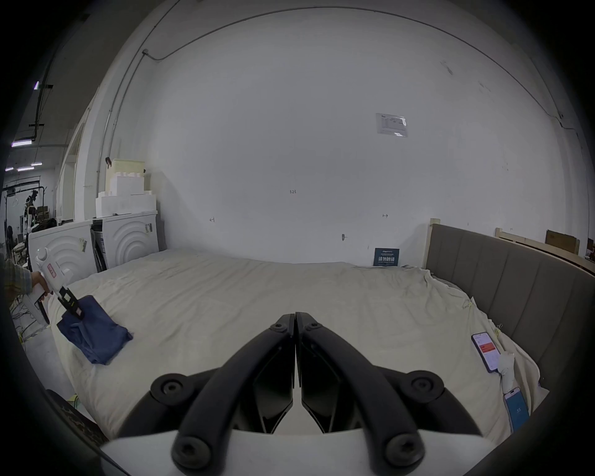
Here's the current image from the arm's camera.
> Does the camera see the point at (427, 349) from a shorter distance than the point at (281, 239)?
Yep
> distance the point at (427, 349) and the point at (173, 121)
2331 mm
> Compare the point at (343, 117) with the point at (173, 121): which one is closer to the camera?
The point at (343, 117)
> From where this photo was taken, how far away is the point at (217, 105)?
1098 mm
> What depth would a depth sensor at the camera report for the point at (376, 224)?
1065 mm
> Could you estimate how far the point at (297, 239) is from the camera?
1171 mm
